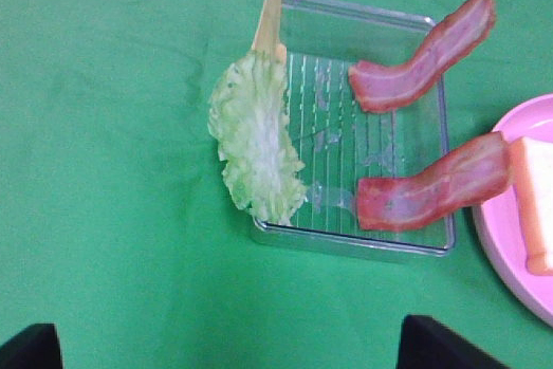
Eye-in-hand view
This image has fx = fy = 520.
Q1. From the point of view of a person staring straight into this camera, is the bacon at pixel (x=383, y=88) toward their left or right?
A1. Left.

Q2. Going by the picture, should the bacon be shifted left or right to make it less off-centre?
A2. Left.

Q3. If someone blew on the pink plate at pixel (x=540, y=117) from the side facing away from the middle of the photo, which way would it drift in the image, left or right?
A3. Left.

